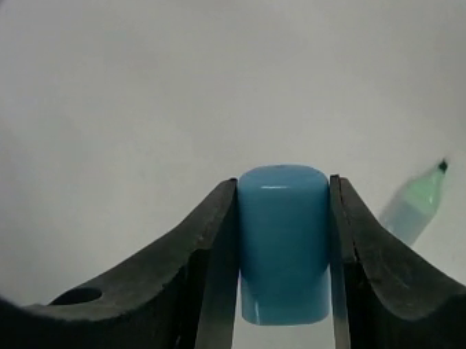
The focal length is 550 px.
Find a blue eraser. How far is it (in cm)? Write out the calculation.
Location: (282, 199)
Edges: (282, 165), (284, 324)
Size in pixels = sqrt((284 - 282)^2 + (324 - 165)^2) = 159 px
True size: about 4.1 cm
Distance = focal length * true size / size in pixels = 550 * 4.1 / 159 = 14.2 cm
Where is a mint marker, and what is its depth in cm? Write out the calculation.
Location: (410, 210)
Edges: (403, 185), (436, 209)
Size in pixels = sqrt((436 - 403)^2 + (209 - 185)^2) = 41 px
True size: about 2.3 cm
Distance = focal length * true size / size in pixels = 550 * 2.3 / 41 = 30.9 cm
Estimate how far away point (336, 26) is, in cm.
35.8
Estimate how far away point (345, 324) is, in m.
0.083
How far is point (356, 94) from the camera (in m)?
0.343
